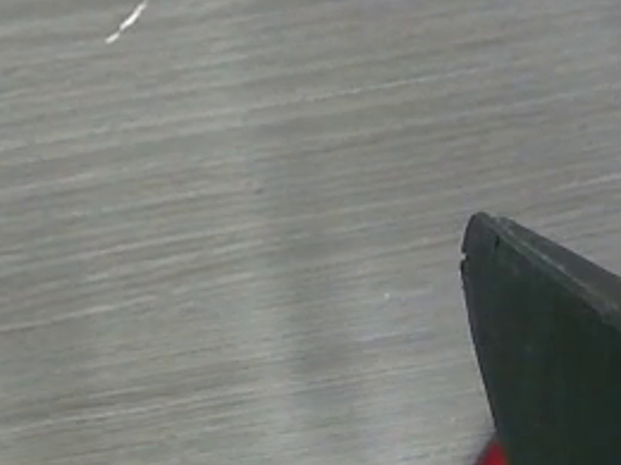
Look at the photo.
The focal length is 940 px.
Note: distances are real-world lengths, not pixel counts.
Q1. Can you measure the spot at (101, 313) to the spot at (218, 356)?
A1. 45 millimetres

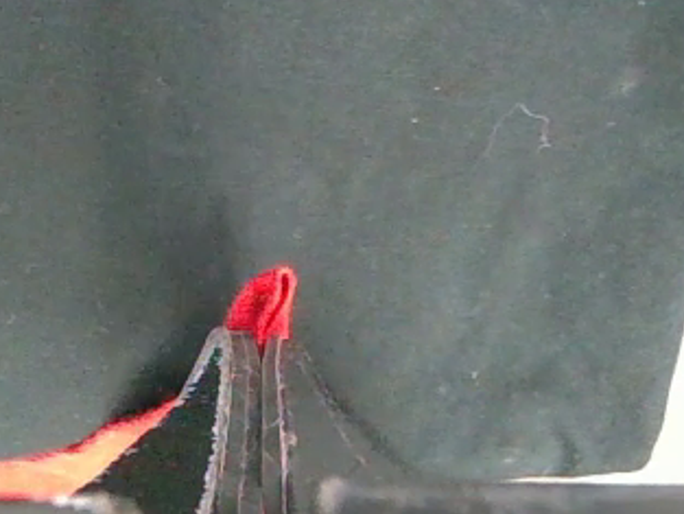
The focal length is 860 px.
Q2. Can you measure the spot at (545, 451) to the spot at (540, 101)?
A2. 86 millimetres

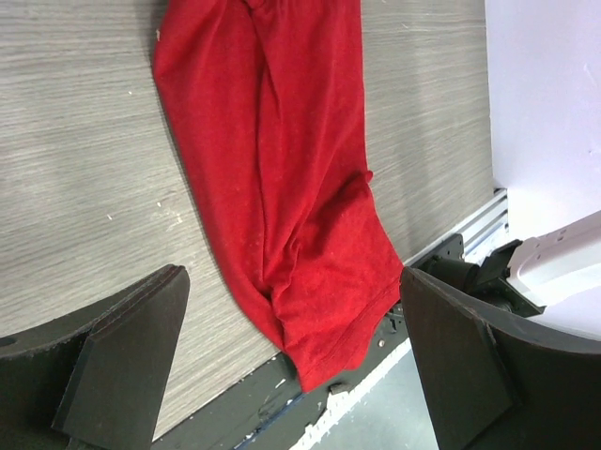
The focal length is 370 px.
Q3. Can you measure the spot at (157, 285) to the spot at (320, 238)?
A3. 245 millimetres

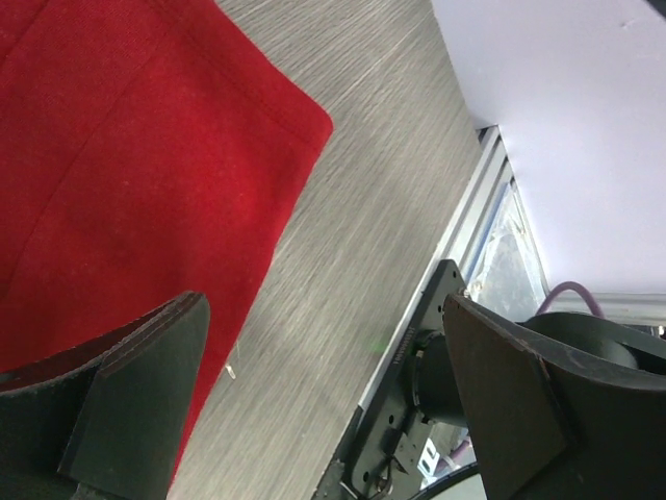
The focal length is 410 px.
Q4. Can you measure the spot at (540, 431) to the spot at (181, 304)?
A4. 102 millimetres

